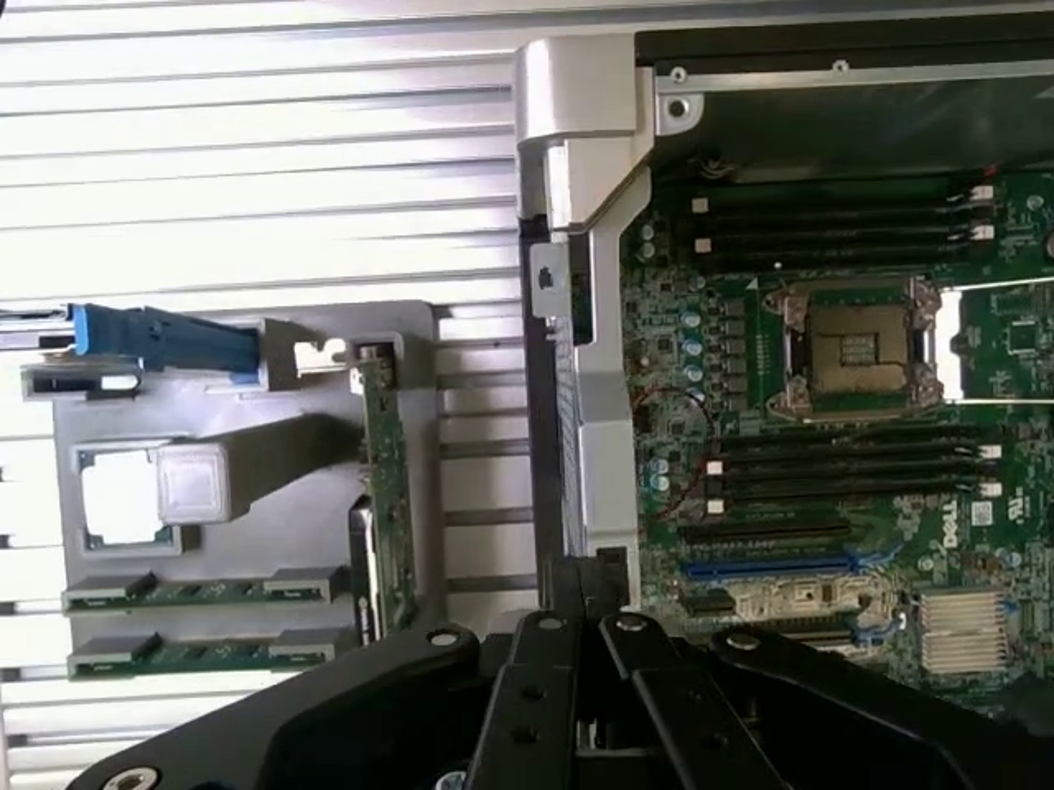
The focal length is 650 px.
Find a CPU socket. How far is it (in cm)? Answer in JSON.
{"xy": [858, 336], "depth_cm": 34.7}
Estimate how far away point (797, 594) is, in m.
0.36
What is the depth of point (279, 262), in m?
0.37
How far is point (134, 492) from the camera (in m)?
0.35
